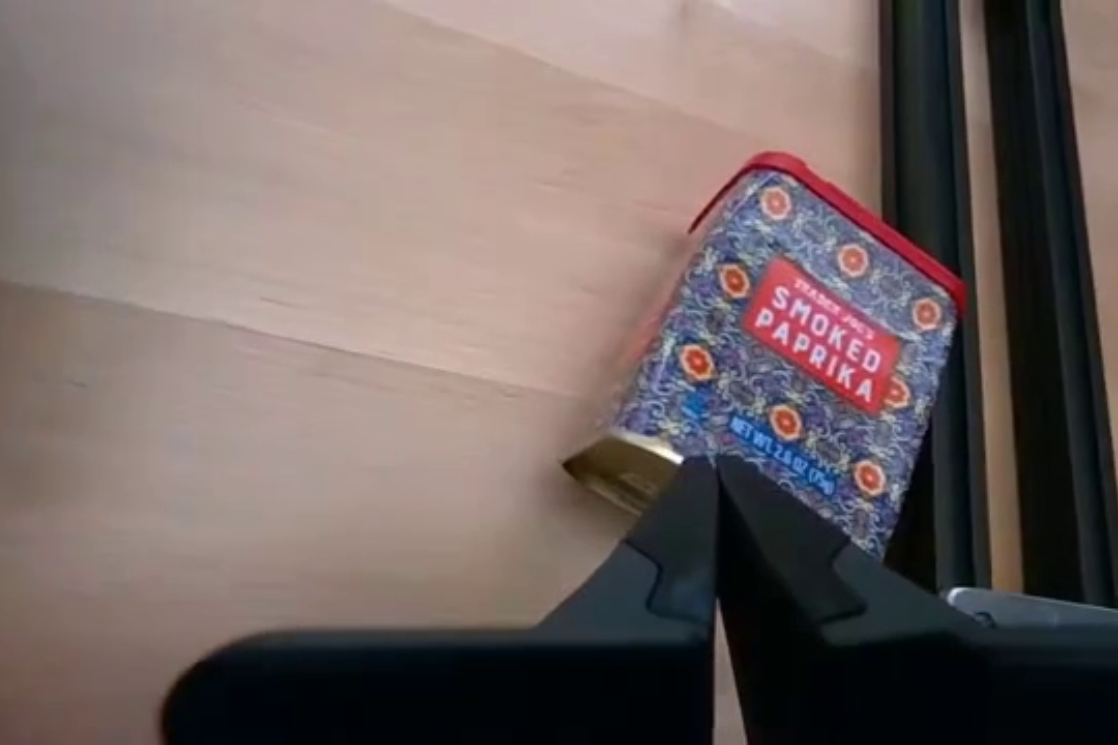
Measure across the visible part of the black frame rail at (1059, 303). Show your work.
Physical size: about 3.1 cm
Edges: (1006, 308), (1095, 300)
Size in the image = sqrt((1095 - 1006)^2 + (308 - 300)^2) = 89 px
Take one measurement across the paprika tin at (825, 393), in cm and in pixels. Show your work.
Physical size: about 7.1 cm
Edges: (659, 305), (920, 444)
Size in the image = sqrt((920 - 659)^2 + (444 - 305)^2) = 296 px
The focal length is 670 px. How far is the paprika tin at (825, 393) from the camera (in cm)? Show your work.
Distance from the camera = focal length * physical size / size in the image = 670 * 7.1 / 296 = 16.1 cm
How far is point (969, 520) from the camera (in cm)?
18.2
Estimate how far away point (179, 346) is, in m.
0.142
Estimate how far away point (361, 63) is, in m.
0.173
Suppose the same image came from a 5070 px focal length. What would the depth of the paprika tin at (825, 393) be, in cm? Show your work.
Distance from the camera = focal length * physical size / size in the image = 5070 * 7.1 / 296 = 121.6 cm
